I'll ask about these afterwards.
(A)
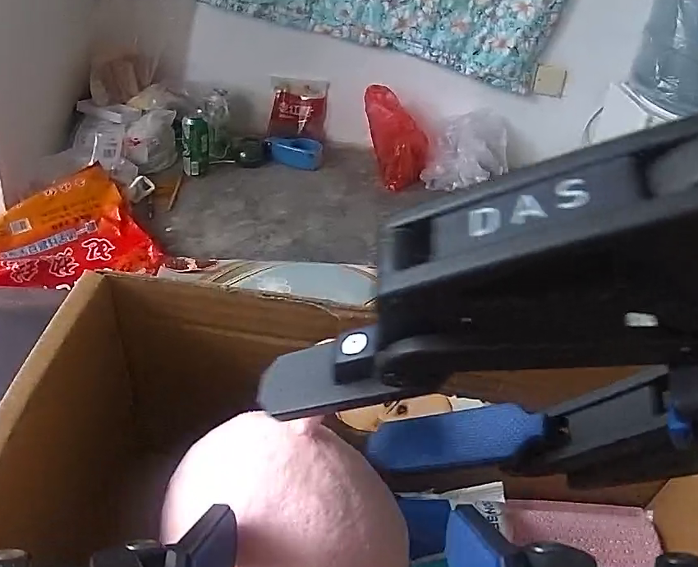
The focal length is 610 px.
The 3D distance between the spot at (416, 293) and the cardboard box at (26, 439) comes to 16 centimetres.
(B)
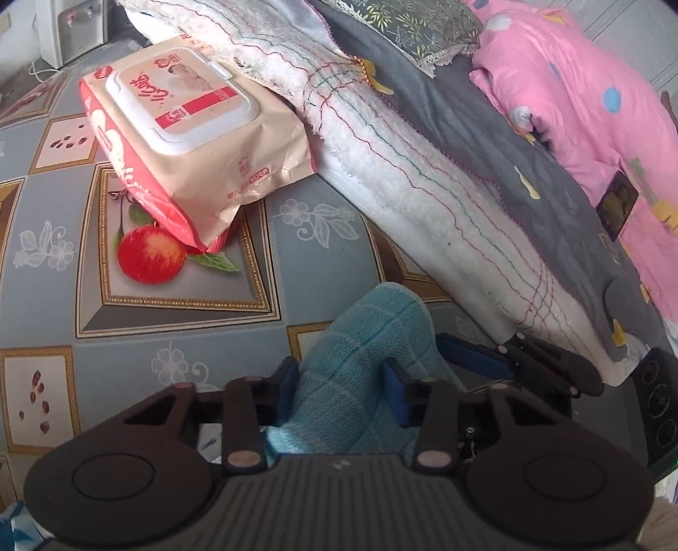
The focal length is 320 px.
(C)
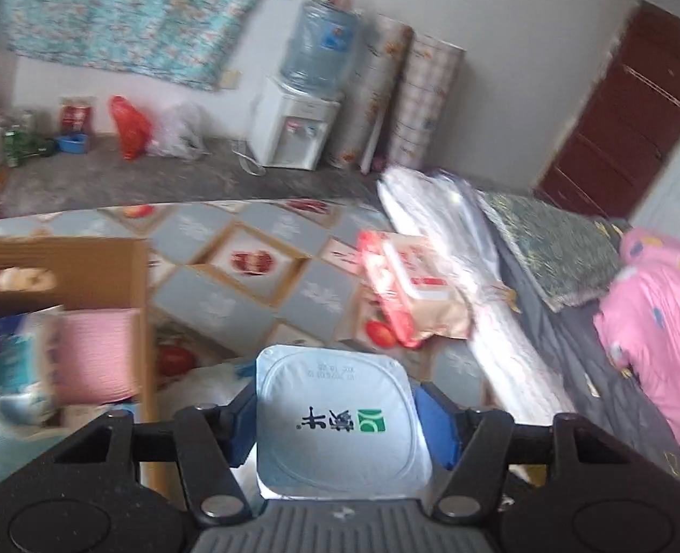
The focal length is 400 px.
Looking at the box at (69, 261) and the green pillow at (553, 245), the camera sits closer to the box.
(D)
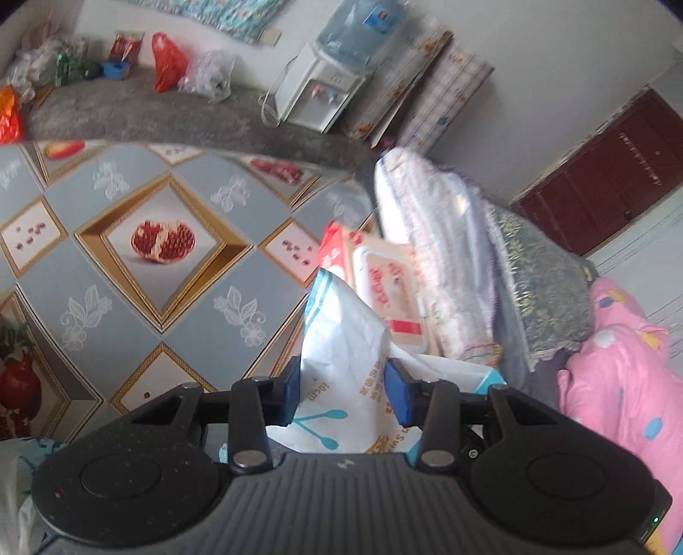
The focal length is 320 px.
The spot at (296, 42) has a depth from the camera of 120 centimetres.
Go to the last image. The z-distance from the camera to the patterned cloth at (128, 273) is 23 centimetres.
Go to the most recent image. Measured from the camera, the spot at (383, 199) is 45 centimetres away.
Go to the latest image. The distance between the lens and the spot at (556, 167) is 202 centimetres.
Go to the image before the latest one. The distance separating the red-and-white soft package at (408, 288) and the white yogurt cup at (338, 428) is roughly 41 centimetres.
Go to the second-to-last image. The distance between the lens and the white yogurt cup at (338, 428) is 12 centimetres.
